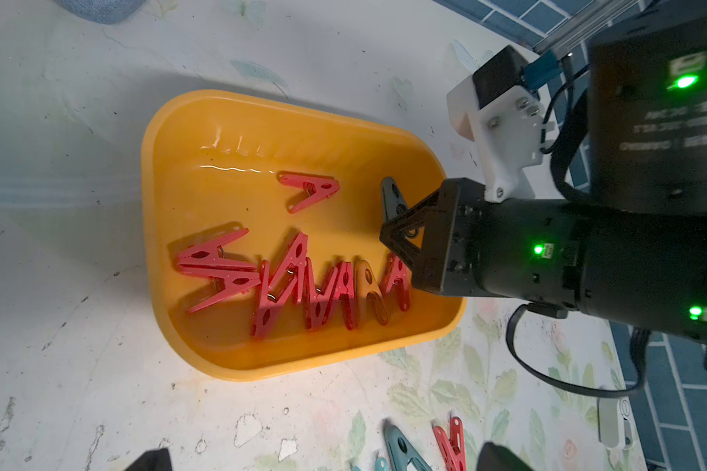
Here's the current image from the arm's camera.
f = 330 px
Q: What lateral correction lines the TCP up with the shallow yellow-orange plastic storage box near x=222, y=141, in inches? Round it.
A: 3 left
